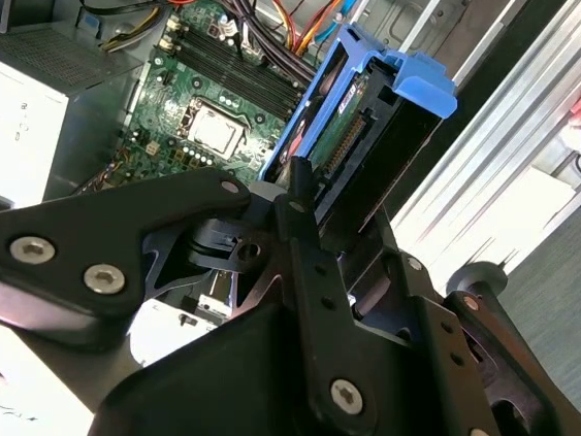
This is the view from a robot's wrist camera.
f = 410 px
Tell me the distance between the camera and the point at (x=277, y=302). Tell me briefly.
Around 0.090 meters.

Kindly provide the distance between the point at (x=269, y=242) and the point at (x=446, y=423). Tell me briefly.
It's about 0.060 meters.

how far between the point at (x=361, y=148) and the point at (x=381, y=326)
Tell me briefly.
Roughly 0.055 meters.

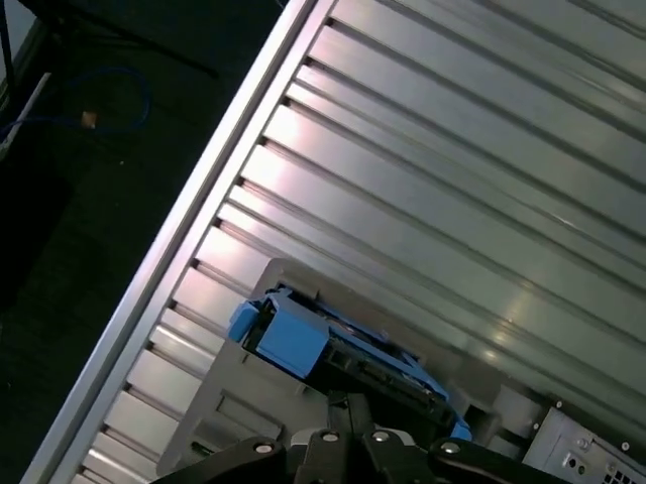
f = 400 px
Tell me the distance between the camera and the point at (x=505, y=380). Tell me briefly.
Around 0.332 meters.

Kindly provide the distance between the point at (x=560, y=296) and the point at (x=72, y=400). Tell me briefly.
It's about 0.421 meters.

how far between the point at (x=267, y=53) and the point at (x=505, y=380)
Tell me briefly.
Roughly 0.342 meters.

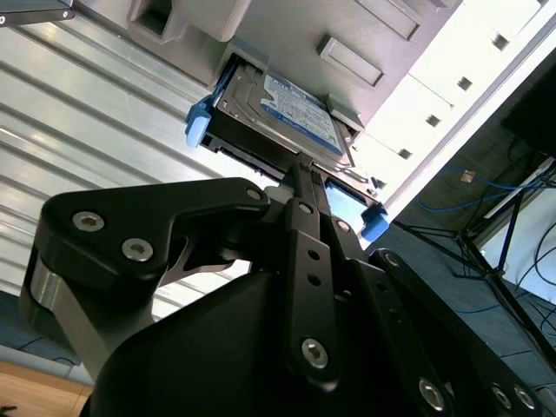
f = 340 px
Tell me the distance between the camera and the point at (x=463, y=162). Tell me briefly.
Around 1.224 meters.

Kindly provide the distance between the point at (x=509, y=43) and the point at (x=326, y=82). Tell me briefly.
It's about 0.156 meters.

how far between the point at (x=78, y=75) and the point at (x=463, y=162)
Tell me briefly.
Roughly 1.251 meters.

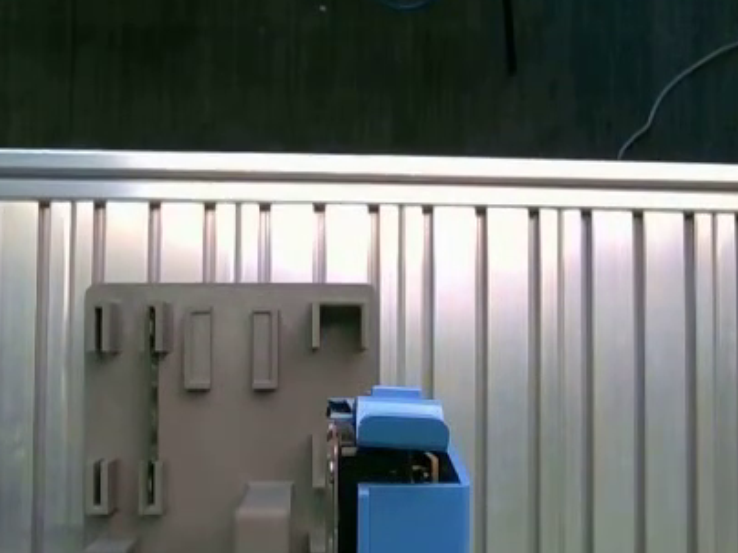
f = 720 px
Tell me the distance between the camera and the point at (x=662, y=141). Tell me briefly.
Around 1.434 meters.

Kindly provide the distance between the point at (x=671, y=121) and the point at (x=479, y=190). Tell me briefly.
It's about 1.052 meters.

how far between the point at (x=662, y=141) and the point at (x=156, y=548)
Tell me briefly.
Roughly 1.269 meters.

